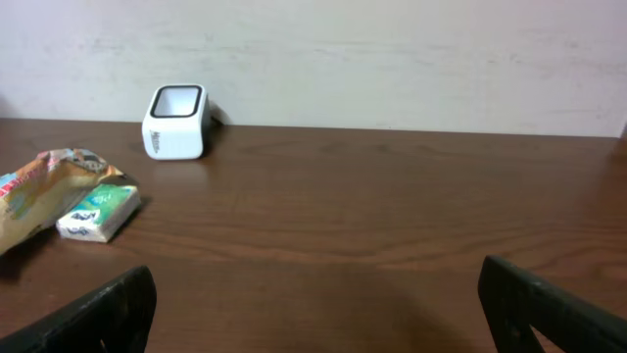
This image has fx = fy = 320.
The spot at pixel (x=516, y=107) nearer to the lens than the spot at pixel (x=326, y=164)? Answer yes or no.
no
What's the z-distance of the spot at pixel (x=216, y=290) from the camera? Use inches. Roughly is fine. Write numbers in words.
eleven inches
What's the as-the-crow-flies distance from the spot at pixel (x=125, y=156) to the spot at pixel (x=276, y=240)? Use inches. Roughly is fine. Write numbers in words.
thirteen inches
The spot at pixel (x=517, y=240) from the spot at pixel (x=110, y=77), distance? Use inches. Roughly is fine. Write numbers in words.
twenty-seven inches
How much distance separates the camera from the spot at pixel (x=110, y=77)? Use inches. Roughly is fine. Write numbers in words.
twenty-three inches
